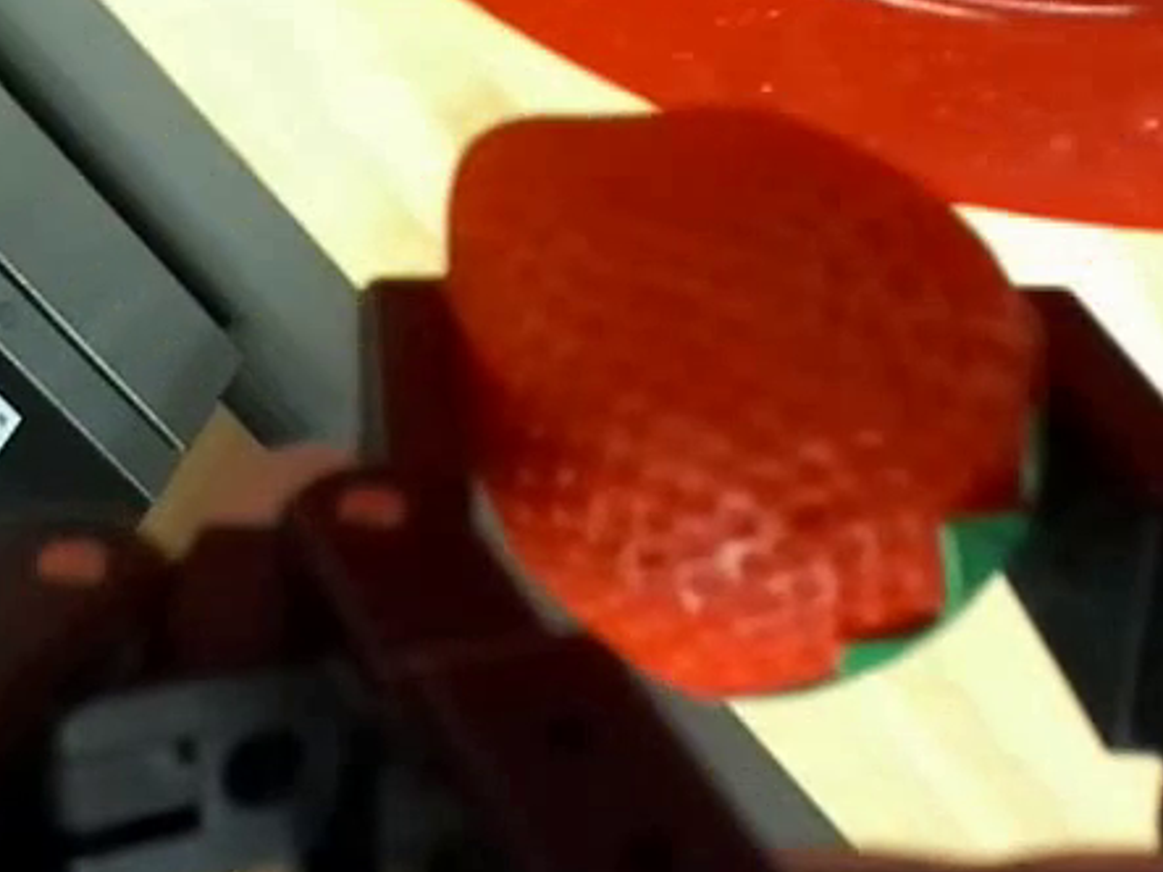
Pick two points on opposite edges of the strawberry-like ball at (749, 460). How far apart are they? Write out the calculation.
Actual span ≈ 4.8 cm
Opposite edges: (731, 112), (762, 696)
Span in the image = sqrt((762 - 731)^2 + (696 - 112)^2) = 585 px
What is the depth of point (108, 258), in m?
2.845
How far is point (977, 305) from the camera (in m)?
0.148
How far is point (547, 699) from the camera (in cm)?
9.7
